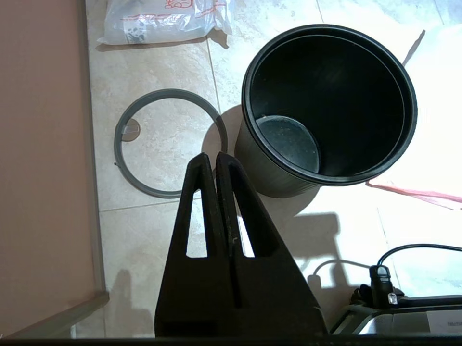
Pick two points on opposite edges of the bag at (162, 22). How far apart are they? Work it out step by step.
Actual size ≈ 30.9 cm
Endpoints: (104, 22), (230, 22)
Size in the image = 230 − 104 = 126 px
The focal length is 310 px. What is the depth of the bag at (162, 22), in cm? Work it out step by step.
Distance from the camera = focal length × actual size / size in the image = 310 × 30.9 / 126 = 76.0 cm
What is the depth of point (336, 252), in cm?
68.1
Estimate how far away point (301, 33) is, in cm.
48.4
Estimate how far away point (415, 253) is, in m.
0.674
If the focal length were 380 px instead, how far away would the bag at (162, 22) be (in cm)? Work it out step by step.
Distance from the camera = focal length × actual size / size in the image = 380 × 30.9 / 126 = 93.2 cm
